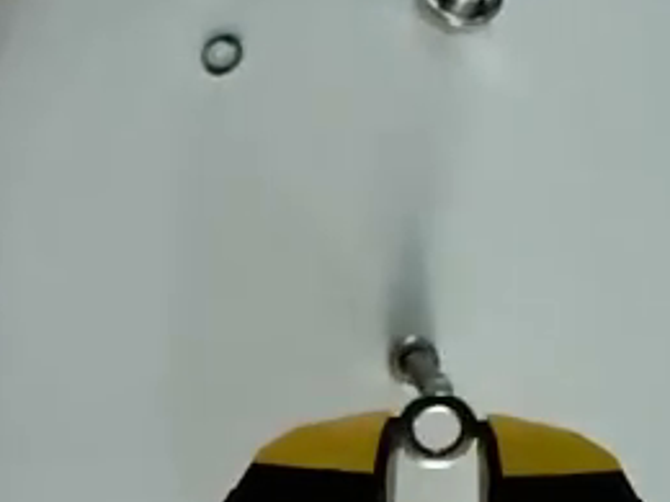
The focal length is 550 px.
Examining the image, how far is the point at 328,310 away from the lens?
8.30 inches

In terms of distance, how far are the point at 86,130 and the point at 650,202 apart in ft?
0.812

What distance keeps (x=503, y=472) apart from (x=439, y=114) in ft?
0.522

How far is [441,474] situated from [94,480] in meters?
0.148

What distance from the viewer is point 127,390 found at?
21.1 centimetres

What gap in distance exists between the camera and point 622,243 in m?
0.210

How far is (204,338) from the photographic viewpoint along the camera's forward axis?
21.1 cm

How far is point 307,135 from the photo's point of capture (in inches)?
8.39

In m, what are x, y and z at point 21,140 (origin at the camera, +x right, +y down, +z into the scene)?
(-0.144, -0.044, 0.216)

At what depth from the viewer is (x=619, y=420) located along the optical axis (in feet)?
0.679

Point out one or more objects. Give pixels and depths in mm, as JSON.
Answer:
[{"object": "small bolt", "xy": [418, 366], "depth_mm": 191}]

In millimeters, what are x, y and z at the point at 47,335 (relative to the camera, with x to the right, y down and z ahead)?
(-125, 40, 213)

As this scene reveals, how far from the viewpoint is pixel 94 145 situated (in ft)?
0.705

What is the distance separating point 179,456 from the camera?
210 mm

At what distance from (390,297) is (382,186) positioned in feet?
0.142
